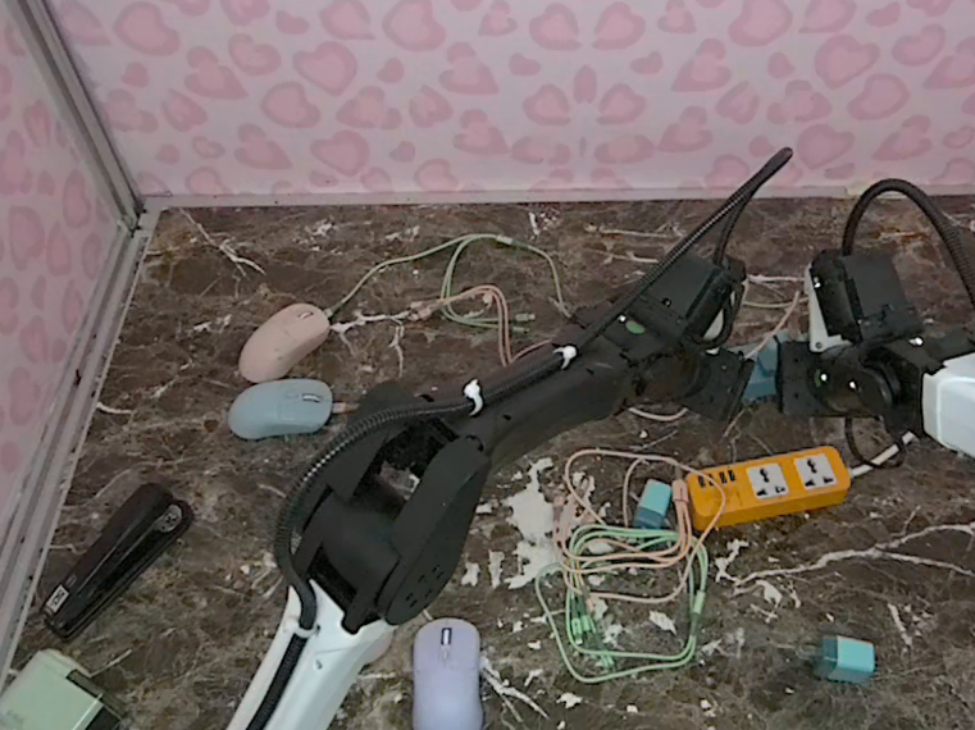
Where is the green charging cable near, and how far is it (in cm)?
(551, 598), 90.2 cm
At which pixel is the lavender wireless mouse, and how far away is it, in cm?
(447, 651), 84.3 cm
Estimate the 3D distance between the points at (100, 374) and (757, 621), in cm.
76.3
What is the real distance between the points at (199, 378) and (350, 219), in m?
0.281
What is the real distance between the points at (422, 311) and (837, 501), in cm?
49.9
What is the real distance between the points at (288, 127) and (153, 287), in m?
0.255
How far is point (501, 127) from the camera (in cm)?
119.9
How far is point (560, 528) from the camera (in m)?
0.938
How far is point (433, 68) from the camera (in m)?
1.125
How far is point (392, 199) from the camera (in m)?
1.262
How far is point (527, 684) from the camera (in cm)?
85.6
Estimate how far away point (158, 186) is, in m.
1.271
